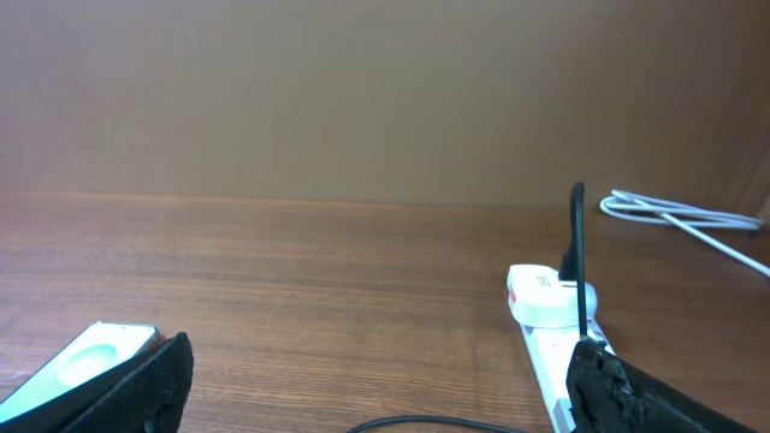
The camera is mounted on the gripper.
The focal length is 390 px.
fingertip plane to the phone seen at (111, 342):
0.19 m.
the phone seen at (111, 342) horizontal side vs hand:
Left.
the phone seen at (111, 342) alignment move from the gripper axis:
0.24 m left, 0.17 m down.
